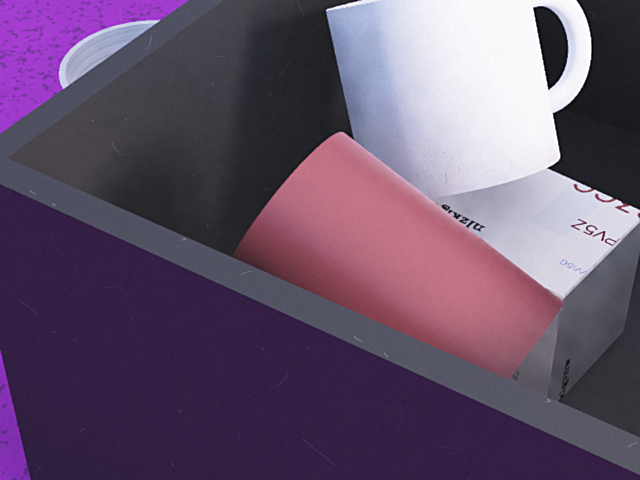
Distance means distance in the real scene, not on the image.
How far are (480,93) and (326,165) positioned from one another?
0.091 m

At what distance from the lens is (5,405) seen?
58.0cm

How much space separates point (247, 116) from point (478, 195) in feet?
0.352

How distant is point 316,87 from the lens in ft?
1.998

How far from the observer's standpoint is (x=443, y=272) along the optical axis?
0.430 metres

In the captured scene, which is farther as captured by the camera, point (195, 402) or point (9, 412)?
point (9, 412)

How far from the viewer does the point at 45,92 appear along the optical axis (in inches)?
30.23

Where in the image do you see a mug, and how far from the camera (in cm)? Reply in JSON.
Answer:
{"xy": [455, 87], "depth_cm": 49.9}

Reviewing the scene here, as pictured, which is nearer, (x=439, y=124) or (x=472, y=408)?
(x=472, y=408)

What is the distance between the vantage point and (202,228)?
22.27 inches

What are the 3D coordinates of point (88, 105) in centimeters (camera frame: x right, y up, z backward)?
(-8.3, 4.8, -46.5)

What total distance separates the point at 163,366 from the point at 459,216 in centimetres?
17.8

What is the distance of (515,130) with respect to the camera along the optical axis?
1.667 feet

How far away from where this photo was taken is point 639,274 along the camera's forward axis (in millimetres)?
640

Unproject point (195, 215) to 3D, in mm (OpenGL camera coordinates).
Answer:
(-53, 11, -557)

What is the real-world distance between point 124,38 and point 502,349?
312mm

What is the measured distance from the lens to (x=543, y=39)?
0.728 metres

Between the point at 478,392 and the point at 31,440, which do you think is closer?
the point at 478,392
